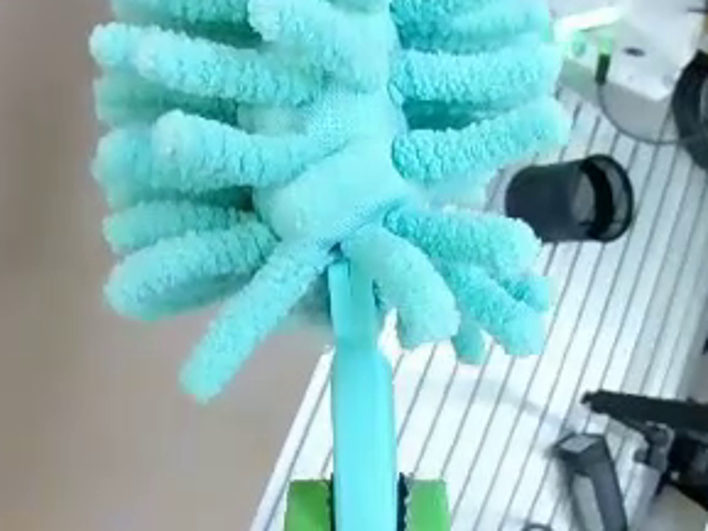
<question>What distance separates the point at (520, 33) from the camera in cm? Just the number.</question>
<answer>14.0</answer>
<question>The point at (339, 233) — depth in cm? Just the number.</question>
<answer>12.7</answer>
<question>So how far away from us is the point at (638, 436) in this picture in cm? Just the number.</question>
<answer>92.6</answer>
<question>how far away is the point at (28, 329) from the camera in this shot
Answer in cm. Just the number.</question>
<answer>53.0</answer>
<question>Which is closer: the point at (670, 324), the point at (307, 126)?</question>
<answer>point at (307, 126)</answer>
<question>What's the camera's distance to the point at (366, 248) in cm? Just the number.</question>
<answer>13.0</answer>
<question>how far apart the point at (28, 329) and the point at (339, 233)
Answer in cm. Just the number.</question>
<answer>45.4</answer>
